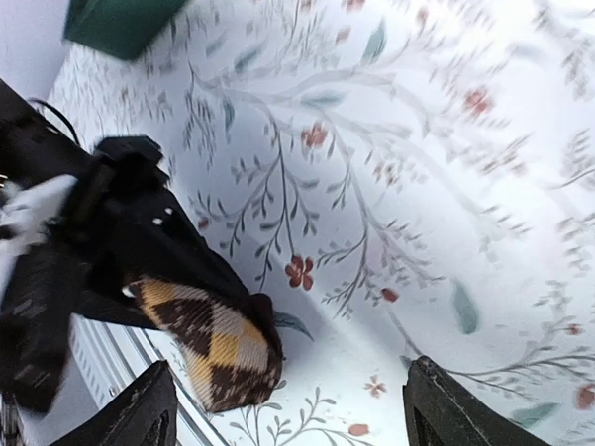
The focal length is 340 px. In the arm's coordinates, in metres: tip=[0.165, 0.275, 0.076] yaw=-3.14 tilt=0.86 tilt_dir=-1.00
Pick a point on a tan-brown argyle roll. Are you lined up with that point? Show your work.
Tan-brown argyle roll: at (229, 341)
Where the gripper would land if lowered vertically: (363, 345)
Error right in the picture ≈ -0.044 m
Error up in the picture ≈ 0.005 m
Picture right, in the arm's axes = (cos(yaw), sin(yaw)) = (cos(-3.14), sin(-3.14)) = (-1.000, -0.002)
Picture up, in the arm's axes = (-sin(yaw), cos(yaw)) = (0.002, -1.000)
Move = error right × picture right + error up × picture up = -0.044 × (-1.000, -0.002) + 0.005 × (0.002, -1.000) = (0.044, -0.005) m
New position = tip + move = (0.165, 0.275) + (0.044, -0.005) = (0.209, 0.270) m
Length of the move = √(0.044² + (-0.005)²) = 0.044 m
Lined up (within 0.02 m)? 0.044 ≥ 0.02, so no
